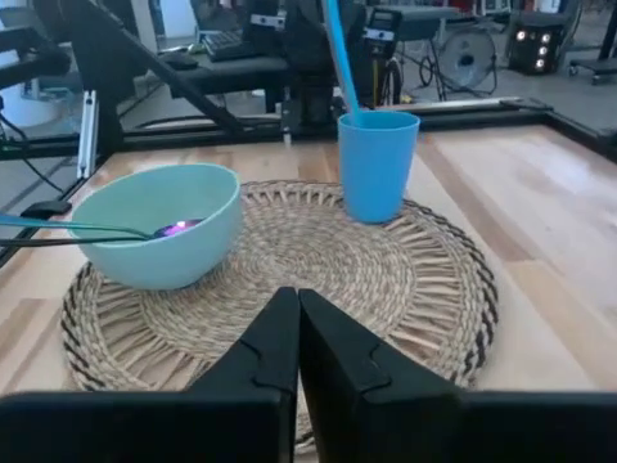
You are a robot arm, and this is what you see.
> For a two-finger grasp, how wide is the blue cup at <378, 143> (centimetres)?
I'd put it at 6.7 cm.
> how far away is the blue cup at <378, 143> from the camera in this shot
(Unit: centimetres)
The blue cup at <378, 143> sits about 39.2 cm away.
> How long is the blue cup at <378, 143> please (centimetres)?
It comes to about 12.0 cm.
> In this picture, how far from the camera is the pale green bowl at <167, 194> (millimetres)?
Estimated at 430 mm.
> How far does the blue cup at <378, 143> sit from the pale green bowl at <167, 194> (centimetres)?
I'd say 21.5 cm.
